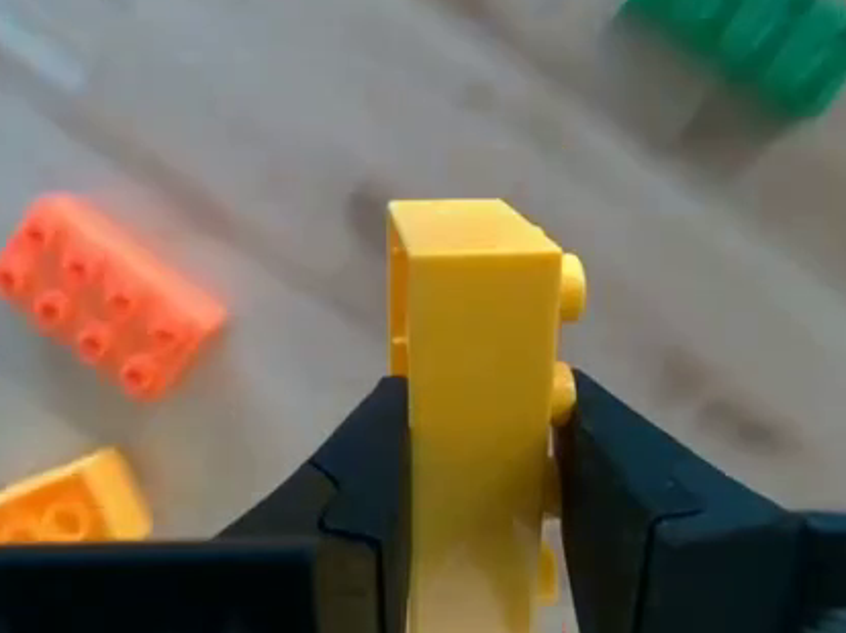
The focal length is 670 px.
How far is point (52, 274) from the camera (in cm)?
20.2
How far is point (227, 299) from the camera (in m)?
0.219
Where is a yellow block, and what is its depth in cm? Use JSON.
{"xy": [487, 284], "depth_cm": 8.3}
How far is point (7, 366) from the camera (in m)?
0.225
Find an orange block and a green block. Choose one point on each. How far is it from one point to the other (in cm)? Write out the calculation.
Orange block: at (105, 299), depth ≈ 20.2 cm
Green block: at (781, 35), depth ≈ 18.2 cm
Difference across the image ≈ 20.9 cm
Depth difference = 20.2 - 18.2 = 2.0 cm
Distance = √(difference across the image² + depth difference²) = √(20.9² + 2.0²) = 21.0 cm
